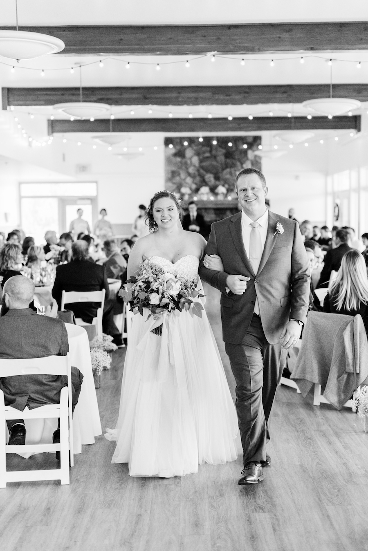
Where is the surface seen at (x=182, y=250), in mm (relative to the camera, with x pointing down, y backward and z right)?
(-163, -3855, -7)

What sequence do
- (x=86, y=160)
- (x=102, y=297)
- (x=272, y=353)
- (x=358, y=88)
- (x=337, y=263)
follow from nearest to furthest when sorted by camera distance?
(x=272, y=353)
(x=102, y=297)
(x=337, y=263)
(x=358, y=88)
(x=86, y=160)

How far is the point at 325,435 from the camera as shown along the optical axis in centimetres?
437

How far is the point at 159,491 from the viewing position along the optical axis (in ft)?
11.4

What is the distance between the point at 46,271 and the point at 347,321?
432 cm

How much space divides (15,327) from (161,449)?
116cm

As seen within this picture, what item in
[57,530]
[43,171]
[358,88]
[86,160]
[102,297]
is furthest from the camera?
[86,160]

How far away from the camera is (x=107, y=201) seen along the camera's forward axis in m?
19.8

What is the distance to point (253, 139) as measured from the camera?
768 inches

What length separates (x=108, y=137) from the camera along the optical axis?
13.4 metres

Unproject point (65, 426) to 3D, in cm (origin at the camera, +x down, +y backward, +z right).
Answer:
(90, -355, -71)

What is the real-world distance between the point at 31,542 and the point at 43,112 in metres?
12.8

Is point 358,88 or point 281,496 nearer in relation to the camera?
point 281,496

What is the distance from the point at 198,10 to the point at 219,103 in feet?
16.4

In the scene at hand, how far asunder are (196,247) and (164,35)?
184 inches

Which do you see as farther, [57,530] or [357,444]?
[357,444]

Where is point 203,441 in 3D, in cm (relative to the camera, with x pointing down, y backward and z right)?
(107, -384, 12)

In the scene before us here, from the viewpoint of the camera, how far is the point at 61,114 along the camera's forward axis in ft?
48.1

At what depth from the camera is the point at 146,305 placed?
3.68 m

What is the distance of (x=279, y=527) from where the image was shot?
303 cm

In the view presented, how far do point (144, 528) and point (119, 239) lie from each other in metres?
17.0

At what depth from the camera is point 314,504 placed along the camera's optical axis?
129 inches
